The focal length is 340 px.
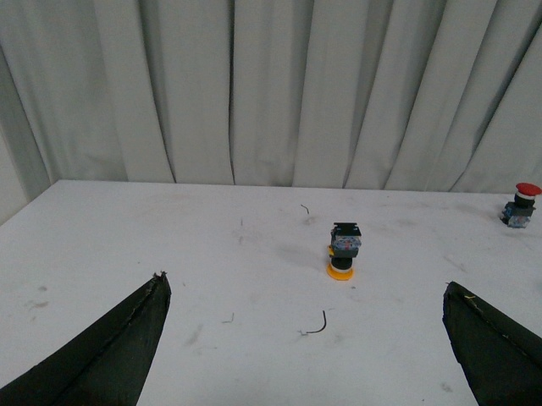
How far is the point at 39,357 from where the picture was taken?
356mm

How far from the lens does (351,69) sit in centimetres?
54.7

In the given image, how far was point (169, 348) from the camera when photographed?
37.0 cm

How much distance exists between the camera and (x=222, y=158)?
2.167 ft

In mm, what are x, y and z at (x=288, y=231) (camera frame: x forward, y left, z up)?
(570, -29, -40)

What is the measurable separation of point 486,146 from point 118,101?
0.679m

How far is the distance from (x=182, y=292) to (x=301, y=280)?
0.162 m

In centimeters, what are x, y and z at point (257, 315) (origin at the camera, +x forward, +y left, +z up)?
(41.4, 1.8, -13.2)

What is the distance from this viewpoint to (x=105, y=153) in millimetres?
672

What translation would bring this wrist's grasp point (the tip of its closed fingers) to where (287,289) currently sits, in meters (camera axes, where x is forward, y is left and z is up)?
(0.353, -0.013, -0.089)

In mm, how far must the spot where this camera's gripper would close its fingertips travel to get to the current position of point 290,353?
302

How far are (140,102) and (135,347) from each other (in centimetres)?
58.5

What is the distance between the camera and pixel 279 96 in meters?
0.586

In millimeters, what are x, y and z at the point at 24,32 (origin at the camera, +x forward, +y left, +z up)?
(537, 396, 281)

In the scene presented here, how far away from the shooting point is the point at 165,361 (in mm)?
355

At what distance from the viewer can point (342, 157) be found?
65.1 centimetres

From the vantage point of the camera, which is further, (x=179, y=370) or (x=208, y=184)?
(x=208, y=184)

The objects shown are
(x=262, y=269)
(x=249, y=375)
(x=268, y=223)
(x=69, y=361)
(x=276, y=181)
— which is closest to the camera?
(x=69, y=361)

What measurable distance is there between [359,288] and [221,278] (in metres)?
0.190

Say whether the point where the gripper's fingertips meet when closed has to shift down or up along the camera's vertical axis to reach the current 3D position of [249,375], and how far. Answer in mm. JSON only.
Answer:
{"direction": "down", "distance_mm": 151}

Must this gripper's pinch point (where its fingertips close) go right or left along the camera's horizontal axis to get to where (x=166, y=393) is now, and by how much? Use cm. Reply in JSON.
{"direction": "left", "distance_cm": 11.1}

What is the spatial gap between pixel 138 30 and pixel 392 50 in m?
0.401

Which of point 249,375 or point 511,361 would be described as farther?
point 249,375

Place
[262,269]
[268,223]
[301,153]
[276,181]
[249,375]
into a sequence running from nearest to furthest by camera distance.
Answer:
[249,375]
[262,269]
[268,223]
[301,153]
[276,181]

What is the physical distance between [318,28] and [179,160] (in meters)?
0.347

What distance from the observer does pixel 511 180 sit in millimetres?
686

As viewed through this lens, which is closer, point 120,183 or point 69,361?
point 69,361
